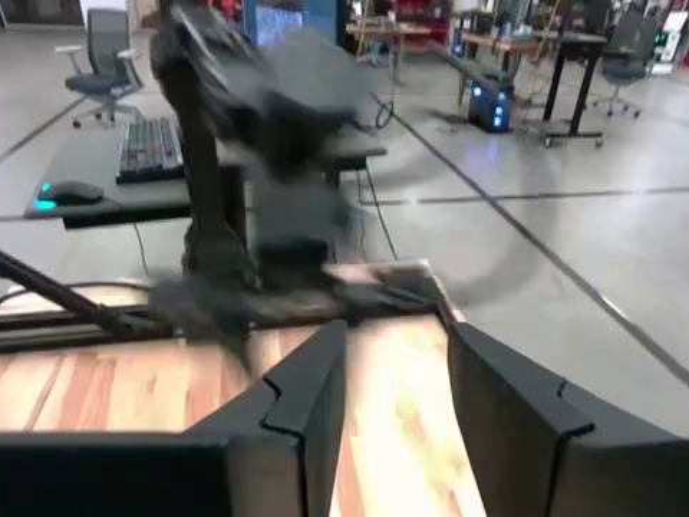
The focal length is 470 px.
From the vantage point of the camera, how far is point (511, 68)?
514.3 cm

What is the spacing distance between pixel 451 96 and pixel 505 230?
346.1cm

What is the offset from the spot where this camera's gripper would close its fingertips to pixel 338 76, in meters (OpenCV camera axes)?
(-0.017, -0.130, 0.175)

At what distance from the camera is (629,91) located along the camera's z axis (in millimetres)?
6172

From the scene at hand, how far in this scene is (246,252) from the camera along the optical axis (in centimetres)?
31.0

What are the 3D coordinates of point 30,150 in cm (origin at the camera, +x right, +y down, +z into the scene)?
(-244.2, -84.4, 366.2)

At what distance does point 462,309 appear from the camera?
2.265m

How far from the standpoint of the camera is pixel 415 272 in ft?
2.924

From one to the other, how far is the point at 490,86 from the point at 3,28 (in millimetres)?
6054

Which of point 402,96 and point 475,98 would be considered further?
point 402,96

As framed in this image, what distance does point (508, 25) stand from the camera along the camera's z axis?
5180 millimetres

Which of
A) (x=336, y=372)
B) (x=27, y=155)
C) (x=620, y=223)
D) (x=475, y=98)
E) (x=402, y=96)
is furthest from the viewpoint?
(x=402, y=96)

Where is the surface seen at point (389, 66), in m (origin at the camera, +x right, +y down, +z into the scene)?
(0.648, -2.732, 6.637)

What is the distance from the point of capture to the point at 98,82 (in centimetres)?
384.4

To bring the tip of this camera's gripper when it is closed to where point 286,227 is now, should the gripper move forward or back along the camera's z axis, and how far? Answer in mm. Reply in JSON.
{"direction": "forward", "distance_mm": 165}

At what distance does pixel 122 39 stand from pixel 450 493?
4500 millimetres

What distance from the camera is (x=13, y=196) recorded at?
3013 millimetres

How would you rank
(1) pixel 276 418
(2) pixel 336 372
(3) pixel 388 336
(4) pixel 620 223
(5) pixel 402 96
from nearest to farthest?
(1) pixel 276 418 < (2) pixel 336 372 < (3) pixel 388 336 < (4) pixel 620 223 < (5) pixel 402 96

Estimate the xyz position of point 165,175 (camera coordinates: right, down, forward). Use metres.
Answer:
(-0.412, -0.190, 1.084)

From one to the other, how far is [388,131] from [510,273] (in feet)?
8.630

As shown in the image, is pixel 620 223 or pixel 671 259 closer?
pixel 671 259

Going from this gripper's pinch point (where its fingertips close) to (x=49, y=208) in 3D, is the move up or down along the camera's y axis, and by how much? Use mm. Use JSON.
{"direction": "up", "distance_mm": 117}

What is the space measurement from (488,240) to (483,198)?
0.637 meters

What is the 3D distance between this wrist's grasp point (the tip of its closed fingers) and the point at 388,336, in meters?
0.658

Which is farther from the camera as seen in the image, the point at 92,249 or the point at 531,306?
the point at 92,249

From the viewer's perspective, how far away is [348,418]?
2.000ft

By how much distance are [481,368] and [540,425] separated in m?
0.020
